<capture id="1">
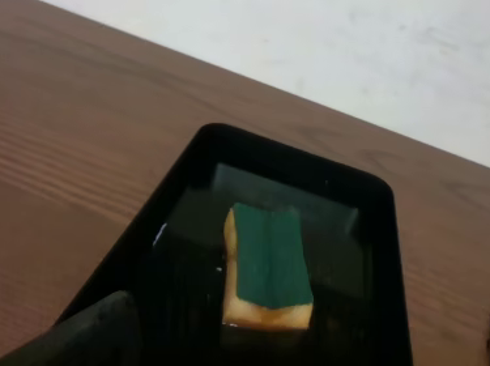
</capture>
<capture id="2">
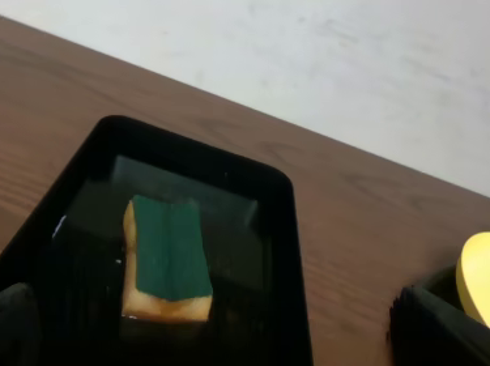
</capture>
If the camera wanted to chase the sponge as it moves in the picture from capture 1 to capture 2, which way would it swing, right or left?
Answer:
Left
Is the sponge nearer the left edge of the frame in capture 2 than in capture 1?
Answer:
Yes
